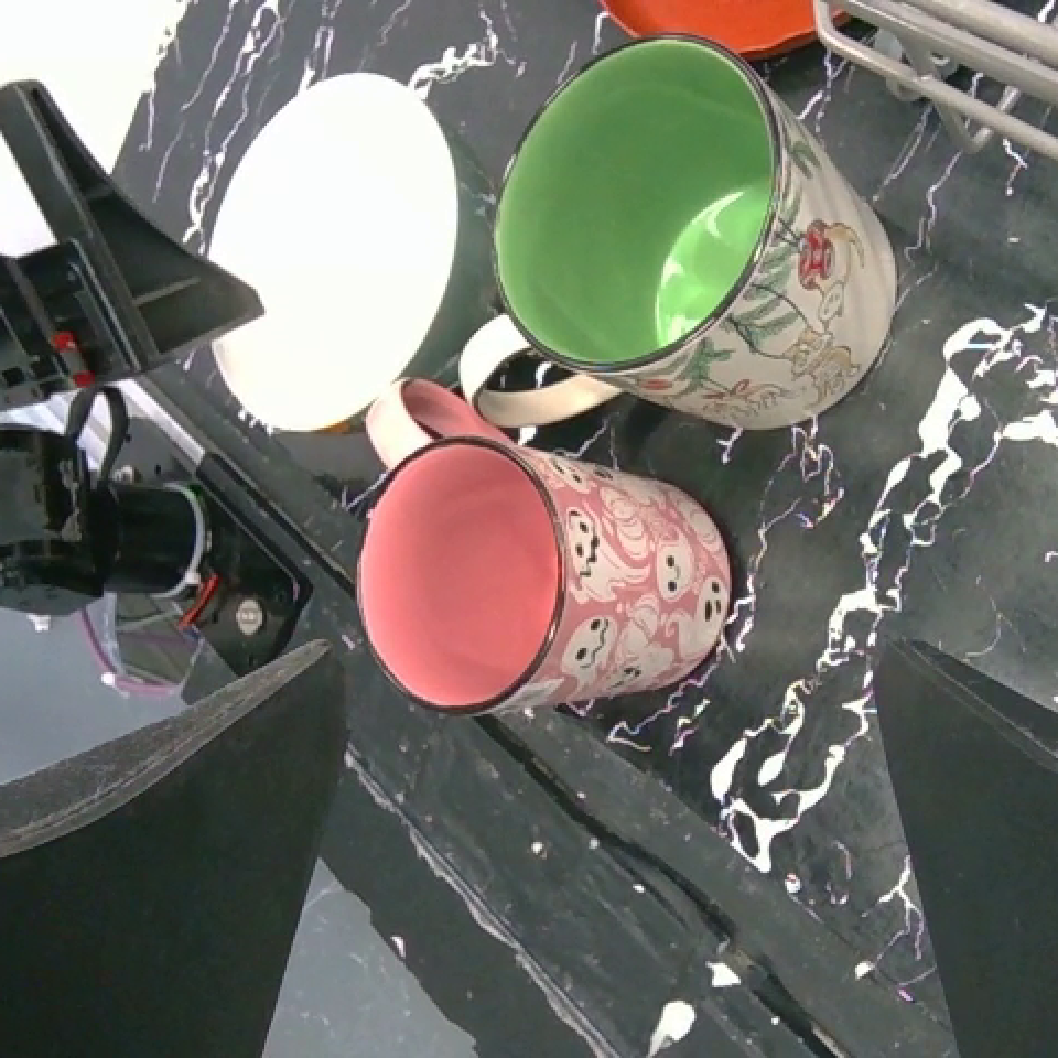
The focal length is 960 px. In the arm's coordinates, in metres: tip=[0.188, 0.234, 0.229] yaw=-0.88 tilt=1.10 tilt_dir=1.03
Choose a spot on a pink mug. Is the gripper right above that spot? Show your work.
Pink mug: pixel (543, 563)
Going straight down, the gripper lands at: (949, 659)
Offset right in the picture ≈ -0.090 m
Offset up in the picture ≈ 0.029 m
Picture right, in the arm's axes = (cos(yaw), sin(yaw)) = (cos(-0.88), sin(-0.88)) = (0.637, -0.771)
Picture up, in the arm's axes = (-sin(yaw), cos(yaw)) = (0.771, 0.637)
Move = offset right × picture right + offset up × picture up = -0.090 × (0.637, -0.771) + 0.029 × (0.771, 0.637) = (-0.035, 0.088) m
Goal = tip + move = (0.188, 0.234) + (-0.035, 0.088) = (0.153, 0.322) m
Distance to move = √((-0.035)² + 0.088²) = 0.095 m
Lined up (within 0.02 m)? 0.095 ≥ 0.02, so no
